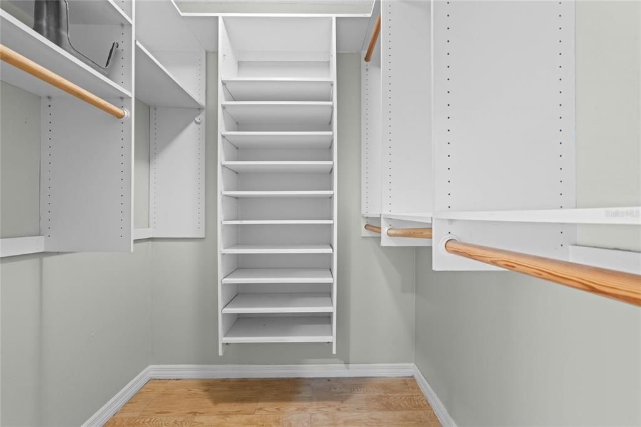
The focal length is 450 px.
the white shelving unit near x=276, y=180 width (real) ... 0.63 m
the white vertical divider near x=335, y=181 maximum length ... 1.68 m
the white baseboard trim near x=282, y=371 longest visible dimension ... 1.58 m
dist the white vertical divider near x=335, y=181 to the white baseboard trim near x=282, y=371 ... 1.26 m
